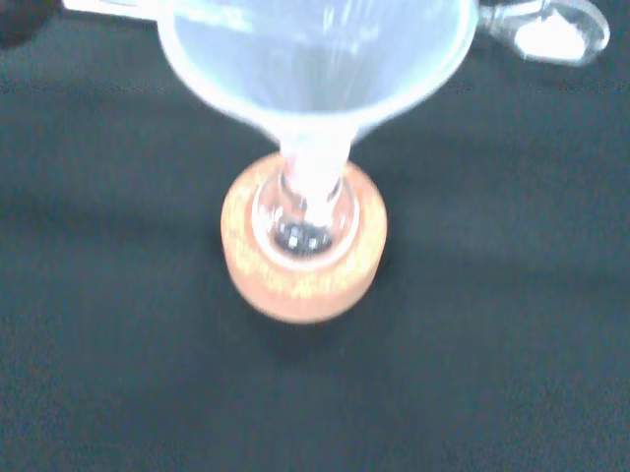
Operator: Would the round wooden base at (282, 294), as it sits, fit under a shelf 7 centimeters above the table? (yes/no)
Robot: Yes.
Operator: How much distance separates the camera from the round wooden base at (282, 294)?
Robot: 26.6 centimeters.
